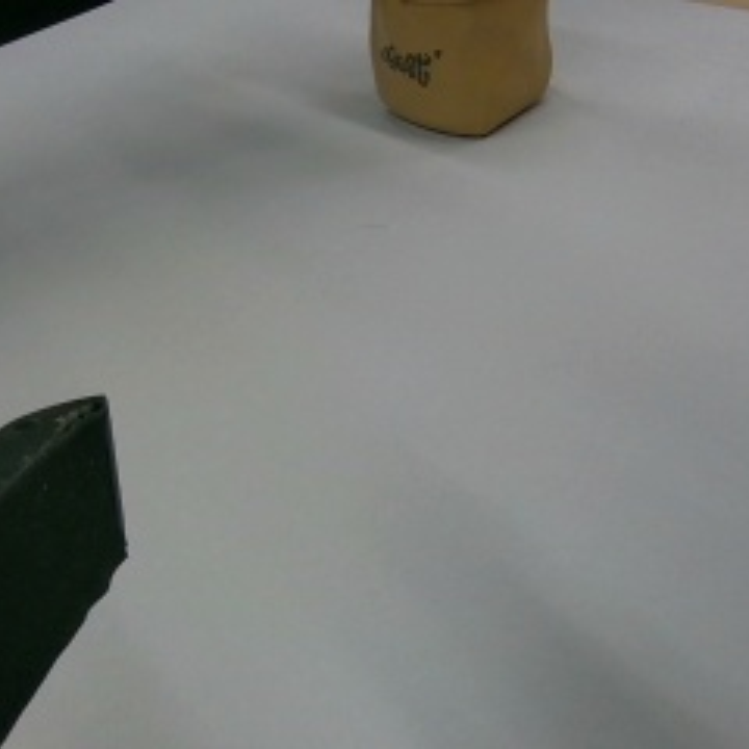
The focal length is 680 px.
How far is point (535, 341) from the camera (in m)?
0.211
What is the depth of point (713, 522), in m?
0.159
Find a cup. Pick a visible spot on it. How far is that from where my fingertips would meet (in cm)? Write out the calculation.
Where the fingertips would meet: pixel (439, 413), depth ~ 11.2 cm
Cup: pixel (460, 60), depth ~ 28.0 cm
Forward = object depth - fingertip depth = 28.0 - 11.2 = 16.8 cm
Right of the fingertips ~ 2.2 cm
Down from the fingertips ~ -13.6 cm
Straight-line distance = sqrt(forward**2 + right**2 + down**2) = sqrt(16.8**2 + 2.2**2 + (-13.6)**2) = 21.7 cm
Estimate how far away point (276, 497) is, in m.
0.186
